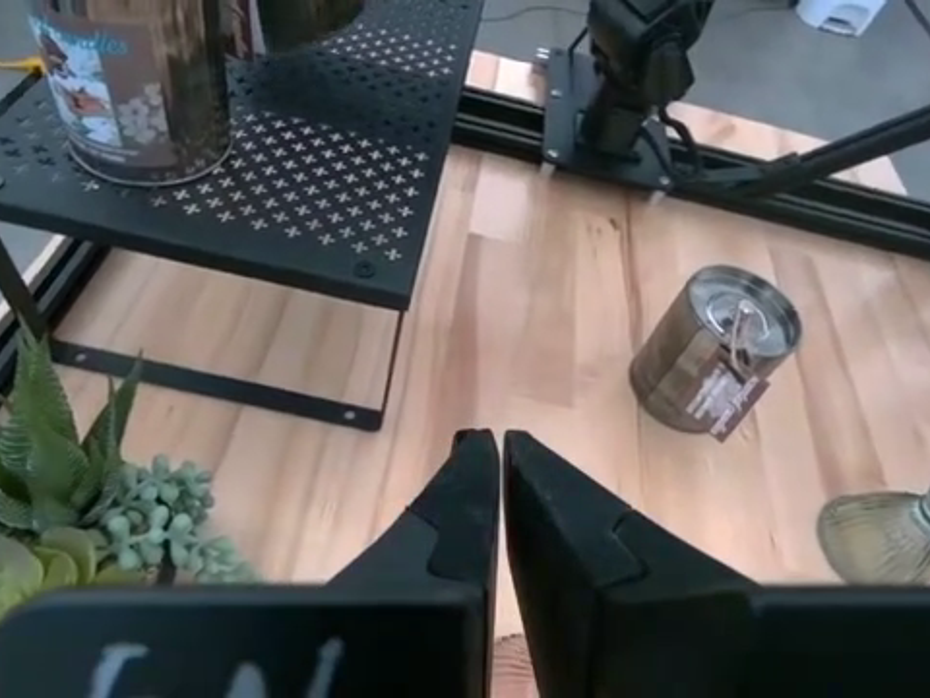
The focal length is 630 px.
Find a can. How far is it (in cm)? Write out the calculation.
Location: (725, 336)
Opposite edges: (663, 422), (765, 281)
Span in the image = √((765 − 663)² + (422 − 281)²) = 174 px
True span ≈ 11.2 cm
Depth = focal length × true span ÷ span in the image = 630 × 11.2 ÷ 174 = 40.6 cm
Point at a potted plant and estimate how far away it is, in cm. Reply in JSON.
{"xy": [28, 477], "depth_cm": 23.6}
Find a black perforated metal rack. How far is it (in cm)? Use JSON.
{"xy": [305, 216], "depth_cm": 30.3}
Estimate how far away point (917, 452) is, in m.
0.466
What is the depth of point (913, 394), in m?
0.503
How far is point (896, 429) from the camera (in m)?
0.476
